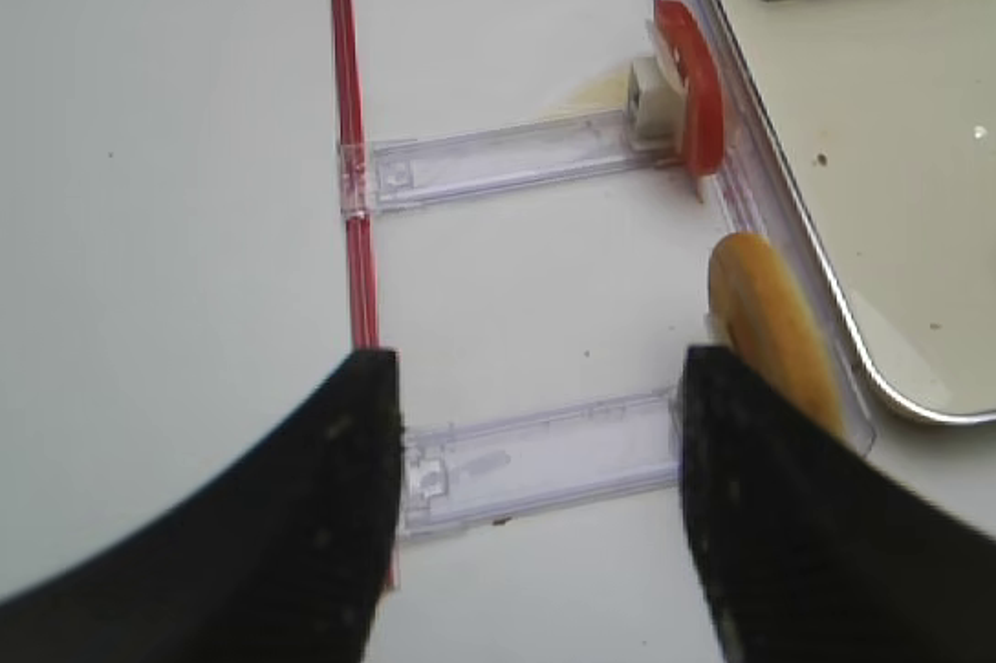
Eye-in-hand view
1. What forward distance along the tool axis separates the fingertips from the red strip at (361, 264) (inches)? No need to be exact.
roughly 10 in
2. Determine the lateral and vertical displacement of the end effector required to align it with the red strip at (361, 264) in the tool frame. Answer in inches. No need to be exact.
left 3 in / down 4 in
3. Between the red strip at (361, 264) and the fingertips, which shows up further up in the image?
the red strip at (361, 264)
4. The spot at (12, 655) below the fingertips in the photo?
yes
